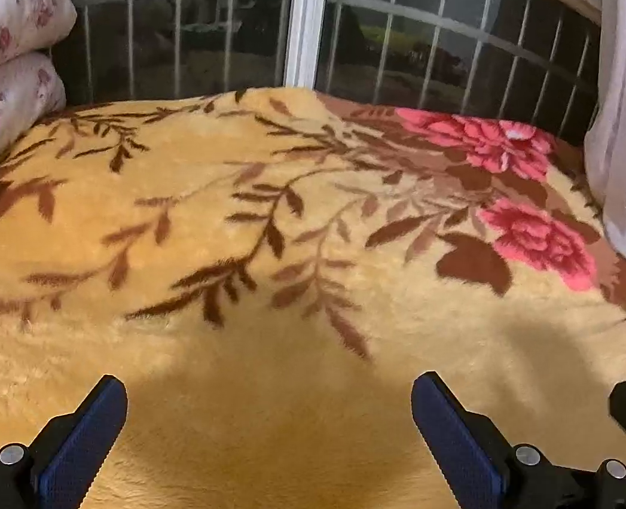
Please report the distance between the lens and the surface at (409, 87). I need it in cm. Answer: 75 cm.
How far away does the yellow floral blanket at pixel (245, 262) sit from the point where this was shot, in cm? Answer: Its depth is about 30 cm.
